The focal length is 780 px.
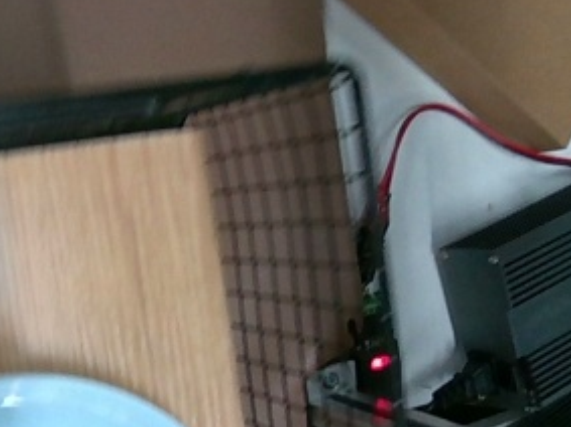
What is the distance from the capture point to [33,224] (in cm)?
26.1

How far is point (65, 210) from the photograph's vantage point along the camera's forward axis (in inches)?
10.49

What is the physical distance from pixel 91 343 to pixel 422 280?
13.36 inches

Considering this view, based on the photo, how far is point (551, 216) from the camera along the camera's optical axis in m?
0.56

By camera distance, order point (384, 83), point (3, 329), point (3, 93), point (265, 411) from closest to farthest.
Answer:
point (3, 329)
point (3, 93)
point (265, 411)
point (384, 83)

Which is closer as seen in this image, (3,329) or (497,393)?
(3,329)

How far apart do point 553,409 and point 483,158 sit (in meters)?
0.19

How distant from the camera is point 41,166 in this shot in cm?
26.2

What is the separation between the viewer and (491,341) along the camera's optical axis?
0.55m

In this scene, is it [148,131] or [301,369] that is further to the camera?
[301,369]

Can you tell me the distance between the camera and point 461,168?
1.915 feet

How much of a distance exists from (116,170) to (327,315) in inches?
10.65

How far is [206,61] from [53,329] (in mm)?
247

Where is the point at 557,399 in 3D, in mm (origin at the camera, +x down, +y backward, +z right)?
(136, -584, 195)

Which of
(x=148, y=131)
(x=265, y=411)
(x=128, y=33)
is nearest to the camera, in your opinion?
(x=148, y=131)

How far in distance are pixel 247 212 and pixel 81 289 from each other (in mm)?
224

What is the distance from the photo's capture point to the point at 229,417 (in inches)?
11.86

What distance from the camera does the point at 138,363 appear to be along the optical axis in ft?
0.92

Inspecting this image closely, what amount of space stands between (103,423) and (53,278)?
54 millimetres

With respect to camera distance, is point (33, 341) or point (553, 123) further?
point (553, 123)

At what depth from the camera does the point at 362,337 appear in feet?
1.73

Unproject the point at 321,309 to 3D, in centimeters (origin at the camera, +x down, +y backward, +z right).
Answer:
(6.3, -51.6, 2.3)

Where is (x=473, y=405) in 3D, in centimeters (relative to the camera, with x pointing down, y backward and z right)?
(13.7, -56.5, 13.2)
